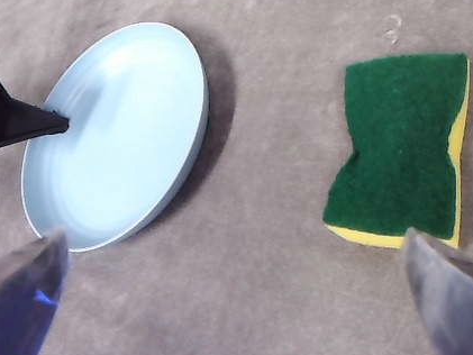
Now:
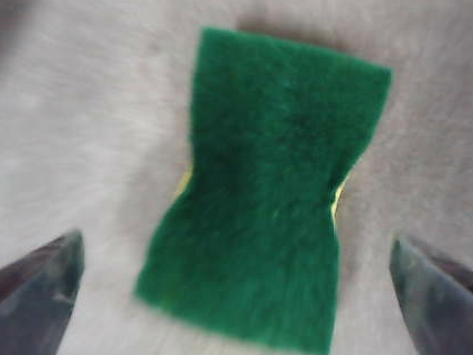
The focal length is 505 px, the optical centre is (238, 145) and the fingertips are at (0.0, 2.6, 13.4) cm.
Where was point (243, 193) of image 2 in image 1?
[380, 148]
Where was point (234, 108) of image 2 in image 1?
[367, 101]
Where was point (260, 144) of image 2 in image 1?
[385, 117]
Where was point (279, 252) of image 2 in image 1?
[407, 175]
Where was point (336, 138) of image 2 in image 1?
[435, 102]
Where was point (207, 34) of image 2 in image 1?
[347, 68]
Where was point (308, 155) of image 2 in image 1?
[418, 116]
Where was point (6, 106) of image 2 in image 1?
[252, 151]
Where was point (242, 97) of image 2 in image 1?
[370, 94]
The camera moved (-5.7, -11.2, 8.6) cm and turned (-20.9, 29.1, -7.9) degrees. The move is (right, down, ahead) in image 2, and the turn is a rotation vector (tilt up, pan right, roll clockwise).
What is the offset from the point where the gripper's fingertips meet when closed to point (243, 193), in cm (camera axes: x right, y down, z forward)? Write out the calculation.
Same point in image 1: (380, 148)
Lens distortion: small
With the camera's turn undone = (380, 148) rotated by (20.9, -29.1, 7.9) degrees = (128, -45)
Shift in y = -45 - 193 = -238 px
Pixels from centre = -45 - 145 = -190 px
Depth = (focal length · move down - pixels from centre · move ahead) / shift = (505 · (-11.2) - (-190) · 8.6) / (-238) = (-5656 - (-1634)) / (-238) = -4022 / (-238) = 16.9 cm
Right of the camera = (x - centre x) · depth / focal length = (243 - 238) · 16.9 / 505 = 0.2 cm
Down from the camera = (y - centre y) · depth / focal length = (193 - 145) · 16.9 / 505 = 1.6 cm
Offset = (right, down, depth) - fingertips = (0.2, 1.6, 16.9) - (0.0, 2.6, 13.4) = (0.2, -1.0, 3.5) cm
Is that point where the fingertips would close? no
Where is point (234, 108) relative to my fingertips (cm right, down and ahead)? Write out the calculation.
Same point in image 1: (367, 101)
Lens distortion: small
With the camera's turn undone = (367, 101) rotated by (20.9, -29.1, 7.9) degrees = (122, -101)
Shift in y = -101 - 108 = -209 px
Pixels from centre = -101 - 145 = -246 px
Depth = (focal length · move down - pixels from centre · move ahead) / shift = (505 · (-11.2) - (-246) · 8.6) / (-209) = (-5656 - (-2115.6)) / (-209) = -3540.4 / (-209) = 16.9 cm
Right of the camera = (x - centre x) · depth / focal length = (234 - 238) · 16.9 / 505 = -0.1 cm
Down from the camera = (y - centre y) · depth / focal length = (108 - 145) · 16.9 / 505 = -1.2 cm
Offset = (right, down, depth) - fingertips = (-0.1, -1.2, 16.9) - (0.0, 2.6, 13.4) = (-0.1, -3.8, 3.5) cm
Is that point where the fingertips would close? no
